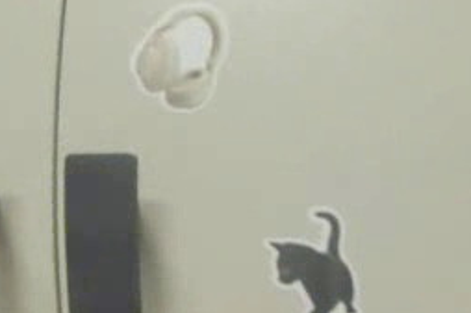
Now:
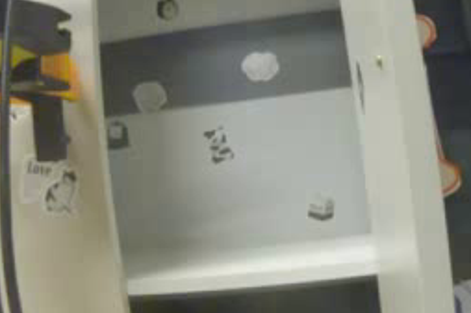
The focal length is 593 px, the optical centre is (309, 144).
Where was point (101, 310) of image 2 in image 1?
out of view
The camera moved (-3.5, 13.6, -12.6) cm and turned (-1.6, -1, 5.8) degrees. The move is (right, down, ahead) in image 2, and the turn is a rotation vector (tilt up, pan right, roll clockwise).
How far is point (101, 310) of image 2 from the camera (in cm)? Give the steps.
Same point in image 1: out of view, so can't triangulate
Estimated depth ≈ 44.4 cm
